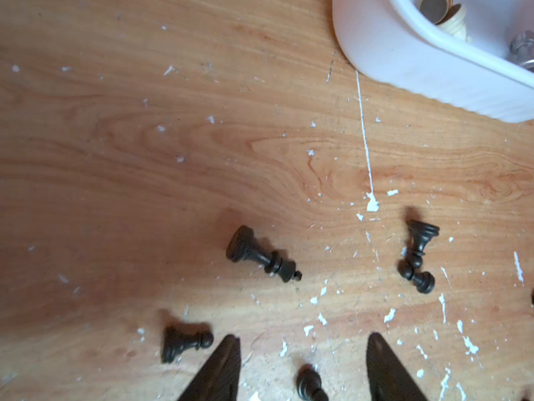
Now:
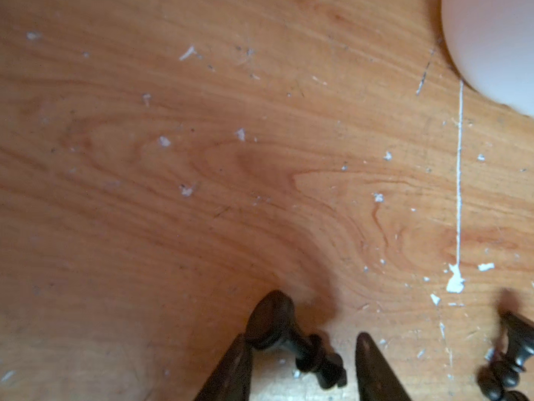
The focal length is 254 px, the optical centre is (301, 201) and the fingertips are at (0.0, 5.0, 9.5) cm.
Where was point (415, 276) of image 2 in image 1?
[344, 202]
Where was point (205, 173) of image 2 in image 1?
[191, 147]
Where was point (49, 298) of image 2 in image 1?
[97, 236]
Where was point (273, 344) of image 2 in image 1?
[242, 258]
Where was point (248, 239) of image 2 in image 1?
[225, 187]
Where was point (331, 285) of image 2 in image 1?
[286, 213]
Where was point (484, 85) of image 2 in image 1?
[368, 71]
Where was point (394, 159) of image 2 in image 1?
[318, 126]
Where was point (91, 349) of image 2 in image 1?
[129, 267]
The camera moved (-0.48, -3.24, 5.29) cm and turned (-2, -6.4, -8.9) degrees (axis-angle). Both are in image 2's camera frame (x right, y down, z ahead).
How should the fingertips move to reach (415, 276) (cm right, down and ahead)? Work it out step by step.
In image 1: (344, 202)
Lens distortion: small
With the camera's turn undone = (344, 202) rotated by (2, 6.4, 8.9) degrees = (374, 202)
Disparity in y = 202 - 276 = -74 px
Pixels from centre = 202 - 201 = 1 px
Depth = (focal length × move down - pixels from centre × move ahead) / disparity = (254 × (-3.24) - 1 × 5.29) / (-74) = (-822.96 - 5.29) / (-74) = -828.25 / (-74) = 11.2 cm
Right of the camera ≈ 5.0 cm
Down from the camera ≈ 3.1 cm
From the fingertips = (right, down, depth) - fingertips = (5.0, 3.1, 11.2) - (0.0, 5.0, 9.5) = (5.0, -1.9, 1.7) cm
Between the fingers? no
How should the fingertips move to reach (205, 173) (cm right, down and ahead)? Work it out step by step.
In image 1: (191, 147)
Lens distortion: small
With the camera's turn undone = (191, 147) rotated by (2, 6.4, 8.9) degrees = (232, 126)
Disparity in y = 126 - 173 = -47 px
Pixels from centre = 126 - 201 = -75 px
Depth = (focal length × move down - pixels from centre × move ahead) / disparity = (254 × (-3.24) - (-75) × 5.29) / (-47) = (-822.96 - (-396.75)) / (-47) = -426.21 / (-47) = 9.1 cm
Right of the camera = (x - centre x) × depth / focal length = (205 - 301) × 9.1 / 254 = -3.4 cm
Down from the camera = (y - centre y) × depth / focal length = (173 - 201) × 9.1 / 254 = -1.0 cm
From the fingertips = (right, down, depth) - fingertips = (-3.4, -1.0, 9.1) - (0.0, 5.0, 9.5) = (-3.4, -6.0, -0.4) cm
Between the fingers? no
